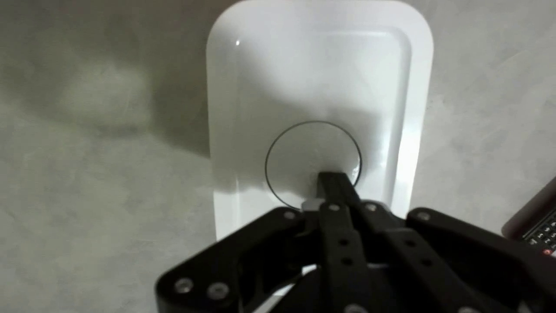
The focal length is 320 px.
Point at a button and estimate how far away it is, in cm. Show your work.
Position in the image: (302, 157)
Endpoints: (265, 180), (354, 139)
Size in pixels = sqrt((354 - 265)**2 + (180 - 139)**2) = 98 px
Actual size ~ 5.4 cm
Distance = focal length * actual size / size in pixels = 320 * 5.4 / 98 = 17.6 cm
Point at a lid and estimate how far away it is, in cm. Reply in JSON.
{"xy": [311, 91], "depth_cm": 16.7}
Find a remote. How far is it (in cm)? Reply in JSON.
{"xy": [539, 224], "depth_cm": 34.6}
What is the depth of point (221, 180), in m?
0.179
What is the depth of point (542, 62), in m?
0.309
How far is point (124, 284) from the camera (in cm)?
38.3
